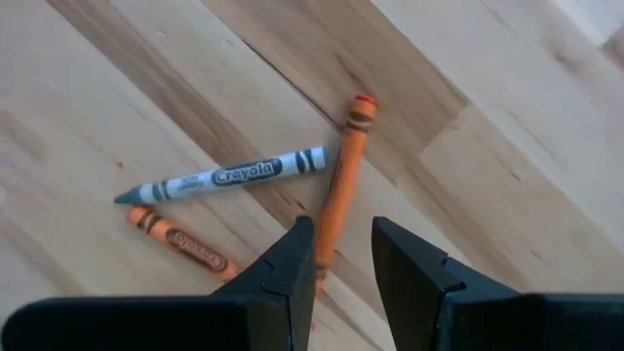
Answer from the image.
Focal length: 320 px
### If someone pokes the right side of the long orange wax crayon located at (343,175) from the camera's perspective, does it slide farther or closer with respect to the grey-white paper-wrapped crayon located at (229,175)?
closer

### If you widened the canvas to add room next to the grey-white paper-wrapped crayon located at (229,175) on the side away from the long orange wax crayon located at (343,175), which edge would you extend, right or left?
left

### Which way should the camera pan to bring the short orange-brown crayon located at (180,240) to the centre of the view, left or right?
left

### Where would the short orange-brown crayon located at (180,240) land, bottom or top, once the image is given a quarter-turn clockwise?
top

